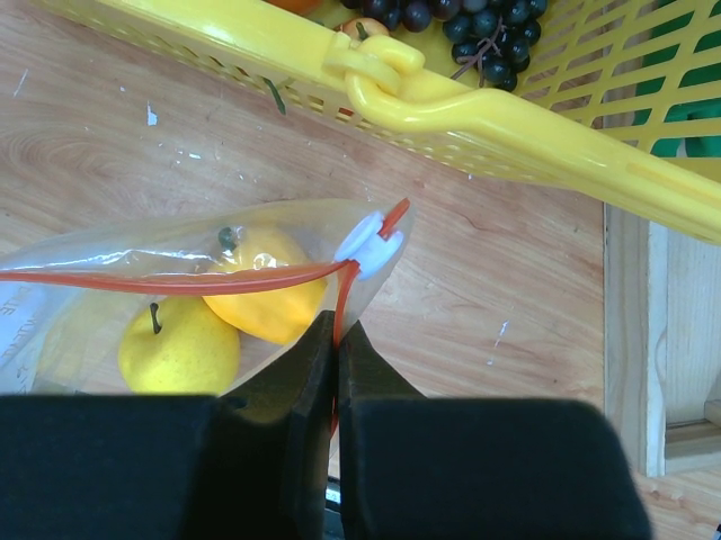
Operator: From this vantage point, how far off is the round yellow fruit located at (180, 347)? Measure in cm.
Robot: 28 centimeters
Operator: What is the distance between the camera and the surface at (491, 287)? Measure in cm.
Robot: 37 centimeters
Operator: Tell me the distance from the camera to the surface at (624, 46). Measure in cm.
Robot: 23 centimeters
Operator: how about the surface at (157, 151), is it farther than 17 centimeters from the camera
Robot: Yep
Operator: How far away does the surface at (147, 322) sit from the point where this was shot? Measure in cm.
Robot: 30 centimeters
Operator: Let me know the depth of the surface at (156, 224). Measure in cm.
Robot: 33 centimeters
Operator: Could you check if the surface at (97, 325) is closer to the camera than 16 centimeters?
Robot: Nope
